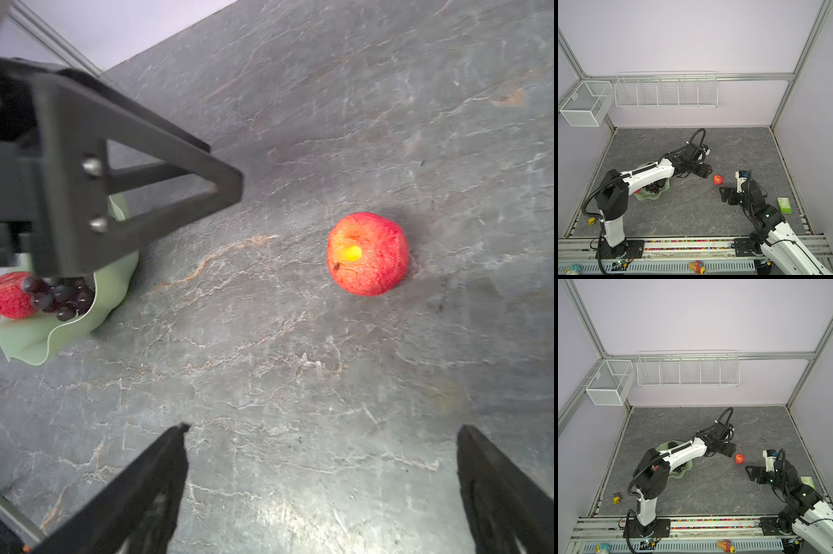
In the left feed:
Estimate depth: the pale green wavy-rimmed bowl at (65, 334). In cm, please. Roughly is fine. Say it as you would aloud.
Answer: thirty-one centimetres
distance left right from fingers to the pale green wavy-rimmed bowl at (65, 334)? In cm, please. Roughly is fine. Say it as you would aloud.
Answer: twenty-five centimetres to the left
